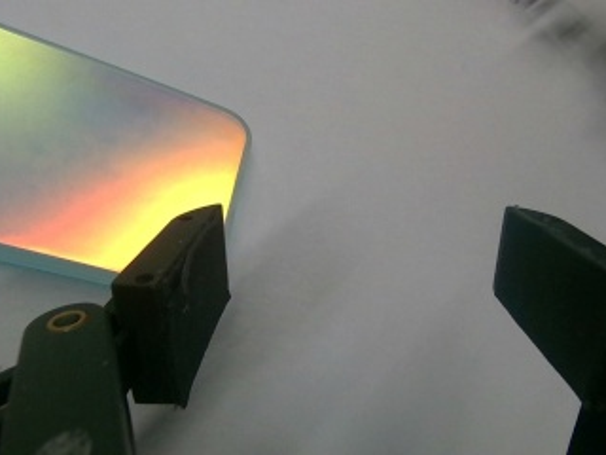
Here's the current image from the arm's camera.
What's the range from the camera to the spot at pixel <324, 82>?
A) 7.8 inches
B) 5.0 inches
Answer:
A
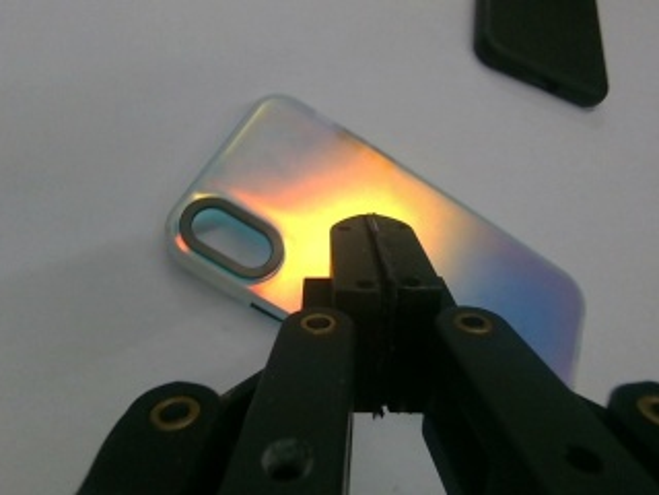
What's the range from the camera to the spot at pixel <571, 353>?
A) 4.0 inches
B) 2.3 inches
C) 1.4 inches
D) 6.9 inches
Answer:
D
